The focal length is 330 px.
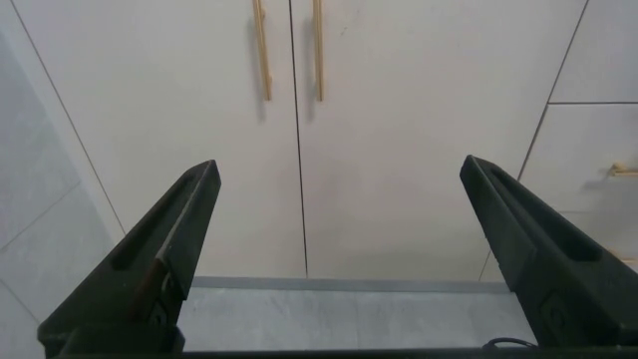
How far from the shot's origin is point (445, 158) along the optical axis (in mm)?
549

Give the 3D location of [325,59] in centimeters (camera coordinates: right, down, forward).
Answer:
(0.9, -17.7, 46.3)

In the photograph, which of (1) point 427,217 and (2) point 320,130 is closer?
(2) point 320,130

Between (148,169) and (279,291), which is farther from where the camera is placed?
(279,291)

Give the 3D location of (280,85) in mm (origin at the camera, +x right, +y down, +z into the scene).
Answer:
(-58, -147, 487)

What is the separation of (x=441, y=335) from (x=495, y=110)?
20.10 inches

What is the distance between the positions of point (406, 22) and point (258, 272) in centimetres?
55.9

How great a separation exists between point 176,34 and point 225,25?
0.235 ft

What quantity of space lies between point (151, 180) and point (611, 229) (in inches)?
34.42

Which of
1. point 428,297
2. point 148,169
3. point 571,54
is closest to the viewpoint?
point 571,54

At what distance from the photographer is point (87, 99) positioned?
1.670 feet

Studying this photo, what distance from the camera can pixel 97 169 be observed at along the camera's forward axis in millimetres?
581

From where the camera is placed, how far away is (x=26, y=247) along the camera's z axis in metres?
0.507

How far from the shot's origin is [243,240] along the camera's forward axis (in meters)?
0.668

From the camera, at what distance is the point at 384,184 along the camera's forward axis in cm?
58.3

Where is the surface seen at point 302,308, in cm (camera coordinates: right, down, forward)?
(-4.1, 30.0, 78.9)

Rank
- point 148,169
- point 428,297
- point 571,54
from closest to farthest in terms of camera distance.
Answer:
point 571,54 < point 148,169 < point 428,297

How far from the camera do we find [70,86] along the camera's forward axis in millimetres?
499

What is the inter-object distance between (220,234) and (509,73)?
0.574 meters

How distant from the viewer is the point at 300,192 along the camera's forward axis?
59.7 cm

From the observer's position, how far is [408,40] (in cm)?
44.7

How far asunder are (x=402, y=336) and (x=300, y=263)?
286mm

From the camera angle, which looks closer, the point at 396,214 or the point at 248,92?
the point at 248,92
